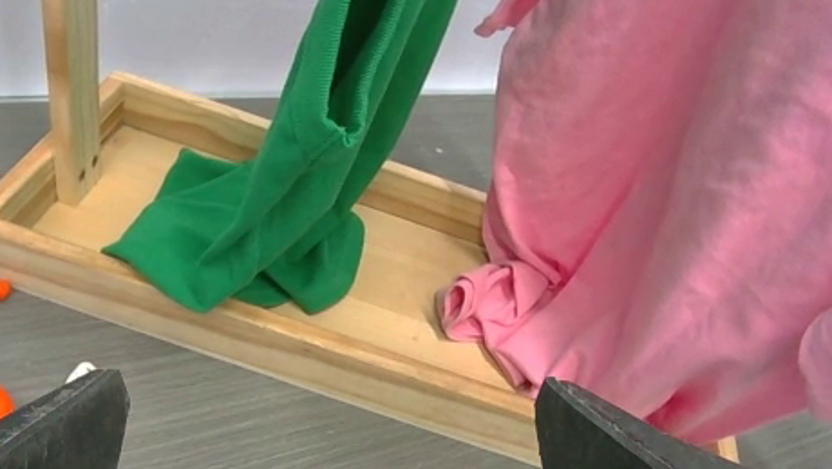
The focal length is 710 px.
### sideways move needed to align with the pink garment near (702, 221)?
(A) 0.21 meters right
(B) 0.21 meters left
(A) 0.21 meters right

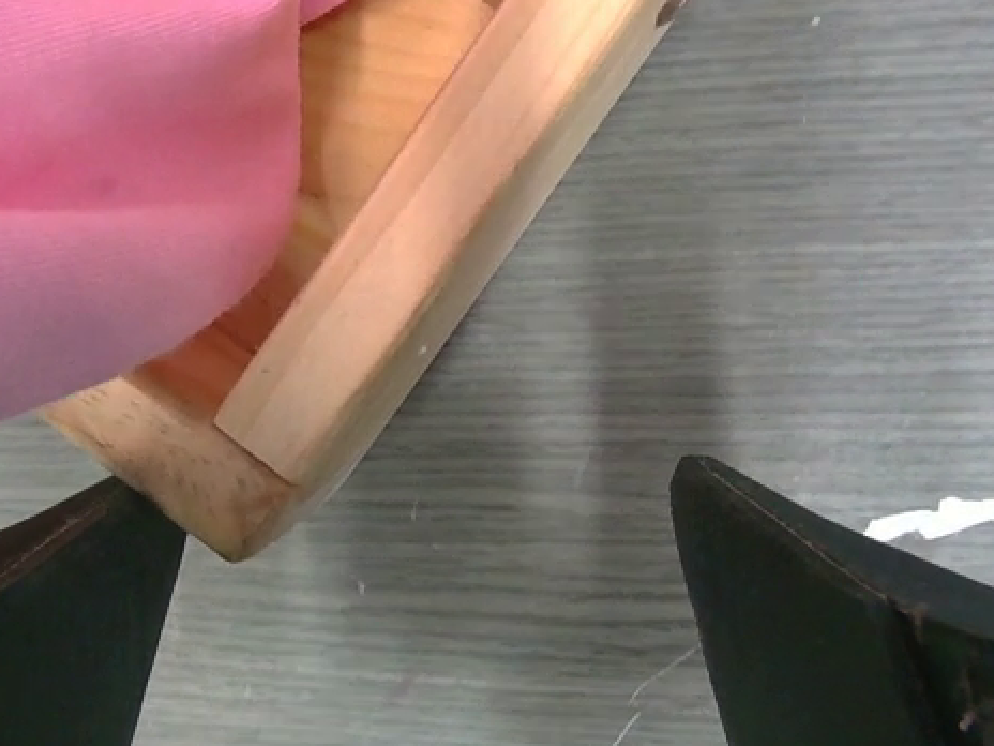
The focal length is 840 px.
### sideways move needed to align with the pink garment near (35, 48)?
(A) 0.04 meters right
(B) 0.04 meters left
(B) 0.04 meters left

